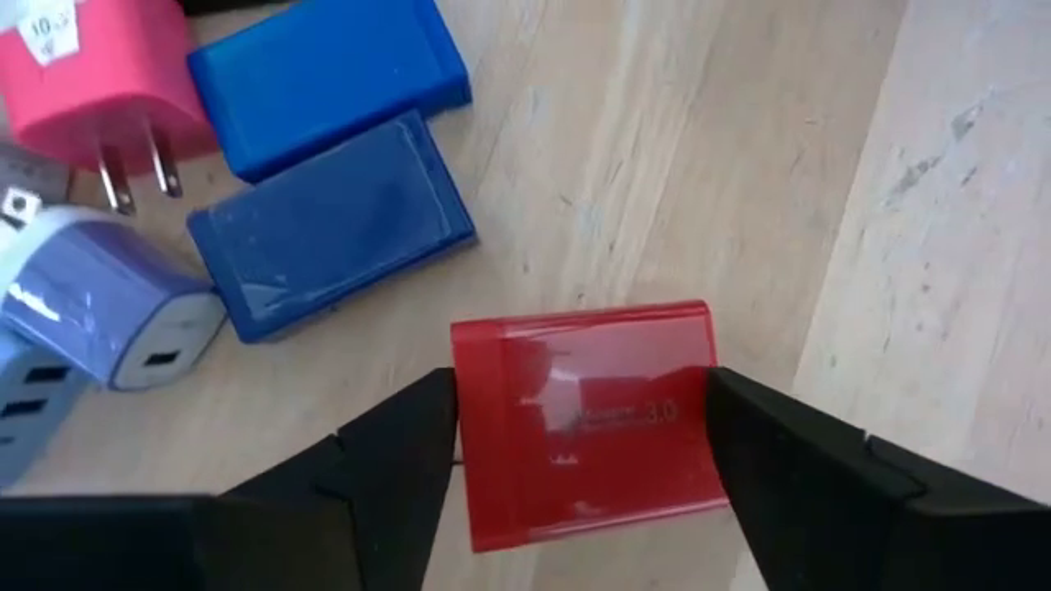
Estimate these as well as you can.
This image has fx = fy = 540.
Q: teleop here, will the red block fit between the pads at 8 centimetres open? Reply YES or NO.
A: YES
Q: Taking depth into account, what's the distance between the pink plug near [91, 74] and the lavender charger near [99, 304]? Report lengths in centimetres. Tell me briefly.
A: They're about 4.4 centimetres apart.
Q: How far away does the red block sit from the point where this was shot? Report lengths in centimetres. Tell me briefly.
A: Its depth is about 10.0 centimetres.
